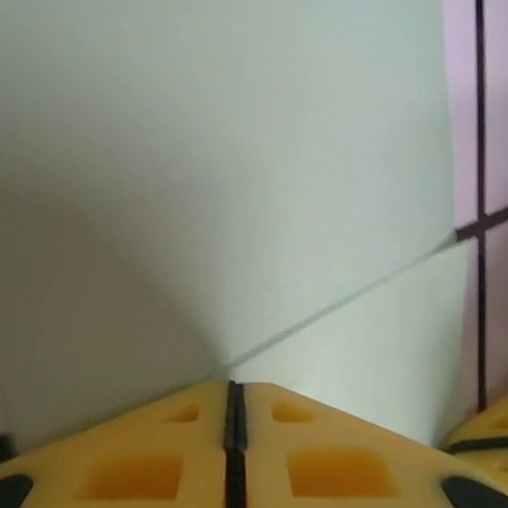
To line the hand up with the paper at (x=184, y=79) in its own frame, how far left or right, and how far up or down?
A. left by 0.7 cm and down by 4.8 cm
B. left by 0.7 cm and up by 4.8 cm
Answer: B
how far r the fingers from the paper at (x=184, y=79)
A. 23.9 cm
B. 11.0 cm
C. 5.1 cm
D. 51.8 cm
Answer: C
